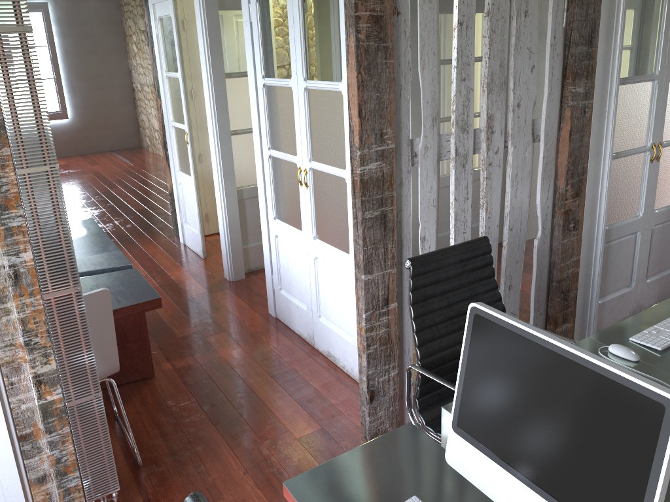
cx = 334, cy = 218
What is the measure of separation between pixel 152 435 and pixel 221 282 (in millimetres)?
1875

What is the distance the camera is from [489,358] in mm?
1296

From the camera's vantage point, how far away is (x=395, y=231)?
2.44m

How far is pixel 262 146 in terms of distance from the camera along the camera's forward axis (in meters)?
3.65

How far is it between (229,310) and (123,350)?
3.28ft

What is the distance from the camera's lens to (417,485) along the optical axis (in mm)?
1449

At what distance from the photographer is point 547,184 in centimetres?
298

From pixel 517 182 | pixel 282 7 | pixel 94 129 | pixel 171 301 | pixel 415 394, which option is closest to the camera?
pixel 415 394

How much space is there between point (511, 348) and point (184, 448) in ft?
6.63

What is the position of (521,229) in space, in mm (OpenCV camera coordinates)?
(948, 57, 2951)

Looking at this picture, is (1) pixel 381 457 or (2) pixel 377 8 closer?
(1) pixel 381 457

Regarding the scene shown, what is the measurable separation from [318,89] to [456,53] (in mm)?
791

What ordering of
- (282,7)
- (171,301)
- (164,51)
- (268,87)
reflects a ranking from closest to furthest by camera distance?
(282,7)
(268,87)
(171,301)
(164,51)

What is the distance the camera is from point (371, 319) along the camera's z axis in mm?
2478

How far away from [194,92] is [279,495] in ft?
12.9

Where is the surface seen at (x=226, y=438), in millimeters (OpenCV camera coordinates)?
(-522, 1062, 2790)

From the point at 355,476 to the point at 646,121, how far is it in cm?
285

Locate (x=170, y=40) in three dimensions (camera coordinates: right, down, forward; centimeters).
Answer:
(-136, -148, 480)

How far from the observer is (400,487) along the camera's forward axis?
1.45 metres

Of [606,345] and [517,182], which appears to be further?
[517,182]

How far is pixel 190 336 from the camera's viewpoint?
3.80 m

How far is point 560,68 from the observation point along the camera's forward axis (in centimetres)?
283

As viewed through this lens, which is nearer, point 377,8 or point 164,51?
point 377,8
